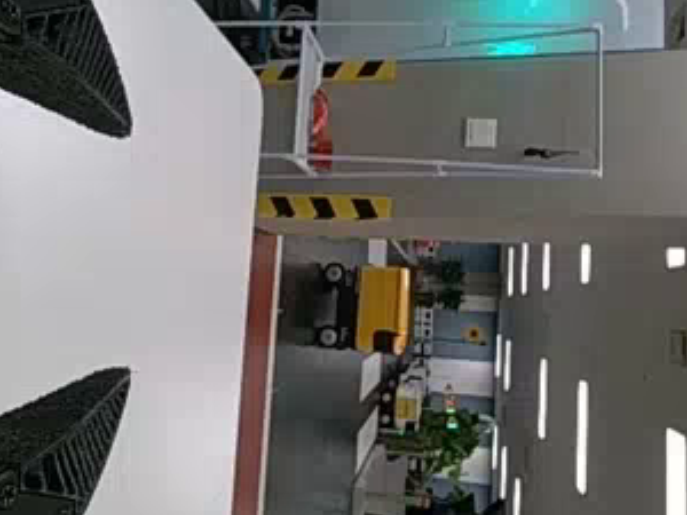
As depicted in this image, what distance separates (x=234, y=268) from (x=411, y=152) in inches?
67.22

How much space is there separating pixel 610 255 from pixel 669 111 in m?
3.718

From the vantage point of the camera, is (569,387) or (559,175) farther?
(569,387)

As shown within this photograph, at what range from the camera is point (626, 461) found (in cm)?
459.6

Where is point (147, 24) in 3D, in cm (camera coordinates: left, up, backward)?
(16.0, 19.2, -39.5)

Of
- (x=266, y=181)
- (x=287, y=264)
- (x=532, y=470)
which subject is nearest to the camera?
(x=266, y=181)

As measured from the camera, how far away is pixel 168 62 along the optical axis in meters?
0.428

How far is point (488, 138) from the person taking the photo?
82.62 inches

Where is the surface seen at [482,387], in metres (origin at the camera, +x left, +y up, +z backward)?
(-3.619, -3.423, -13.182)

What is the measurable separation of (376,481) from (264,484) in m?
5.133

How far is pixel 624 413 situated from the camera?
472.6 cm

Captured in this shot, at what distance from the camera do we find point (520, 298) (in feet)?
36.118

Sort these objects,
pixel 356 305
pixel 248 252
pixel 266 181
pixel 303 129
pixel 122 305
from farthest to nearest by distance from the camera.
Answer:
pixel 356 305
pixel 266 181
pixel 303 129
pixel 248 252
pixel 122 305

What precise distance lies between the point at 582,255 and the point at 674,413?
2.886m

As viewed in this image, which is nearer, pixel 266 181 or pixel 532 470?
pixel 266 181

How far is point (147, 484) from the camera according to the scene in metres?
0.427

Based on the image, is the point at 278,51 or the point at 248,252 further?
the point at 278,51

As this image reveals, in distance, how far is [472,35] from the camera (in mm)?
2227

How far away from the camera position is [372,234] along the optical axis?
9.066ft

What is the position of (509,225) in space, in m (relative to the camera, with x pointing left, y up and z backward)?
(-0.744, 0.145, -2.260)

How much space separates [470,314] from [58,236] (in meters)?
14.347

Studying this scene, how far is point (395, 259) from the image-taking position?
401.45 inches

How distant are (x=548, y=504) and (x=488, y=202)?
22.882ft
